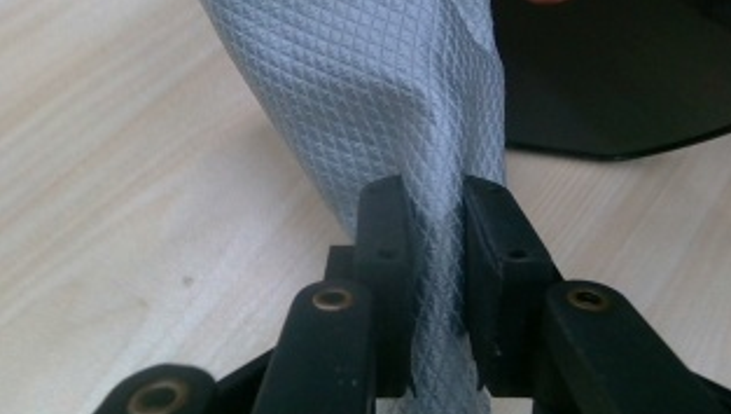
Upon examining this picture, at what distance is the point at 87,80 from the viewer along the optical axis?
189 mm

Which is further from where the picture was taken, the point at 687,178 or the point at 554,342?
the point at 687,178

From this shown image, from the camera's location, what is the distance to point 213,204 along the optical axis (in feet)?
0.587

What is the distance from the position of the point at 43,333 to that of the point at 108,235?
0.035 m

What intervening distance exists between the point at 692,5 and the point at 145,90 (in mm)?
178

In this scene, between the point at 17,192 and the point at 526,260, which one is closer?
the point at 526,260

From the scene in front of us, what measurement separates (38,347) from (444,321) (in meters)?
0.138

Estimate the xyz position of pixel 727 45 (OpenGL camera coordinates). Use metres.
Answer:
(0.099, 0.044, -0.133)

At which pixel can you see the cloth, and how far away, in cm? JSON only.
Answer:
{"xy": [377, 57], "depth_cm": 9.4}

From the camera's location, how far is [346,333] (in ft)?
0.210

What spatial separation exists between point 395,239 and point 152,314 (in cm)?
11.8

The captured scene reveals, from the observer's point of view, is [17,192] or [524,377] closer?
[524,377]

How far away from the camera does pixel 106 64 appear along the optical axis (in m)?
0.191

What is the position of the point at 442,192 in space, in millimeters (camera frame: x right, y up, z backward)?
(14, 3, -92)

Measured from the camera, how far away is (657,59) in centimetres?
14.1

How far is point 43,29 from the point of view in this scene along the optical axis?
0.634 feet

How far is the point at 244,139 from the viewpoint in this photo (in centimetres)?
18.7

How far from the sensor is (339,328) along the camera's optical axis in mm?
65
